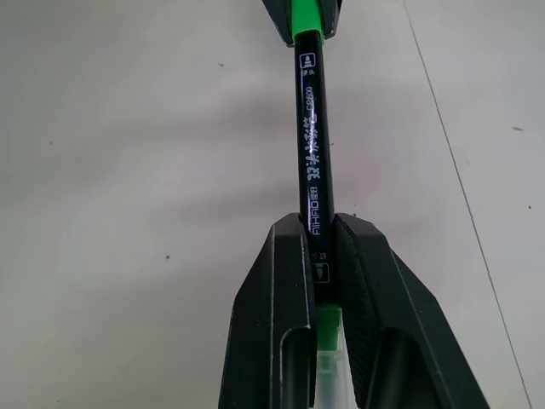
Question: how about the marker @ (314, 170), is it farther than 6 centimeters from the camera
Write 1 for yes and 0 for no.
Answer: 1

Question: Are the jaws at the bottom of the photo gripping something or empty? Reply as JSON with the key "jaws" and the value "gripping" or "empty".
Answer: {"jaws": "gripping"}

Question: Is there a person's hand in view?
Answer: No, there isn't a person's hand in view.

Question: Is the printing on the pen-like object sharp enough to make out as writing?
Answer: Yes, the pale printing is clear enough to make out as writing, though it's a little soft.

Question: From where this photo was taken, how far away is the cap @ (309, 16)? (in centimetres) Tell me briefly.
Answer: The depth is 10.6 centimeters.

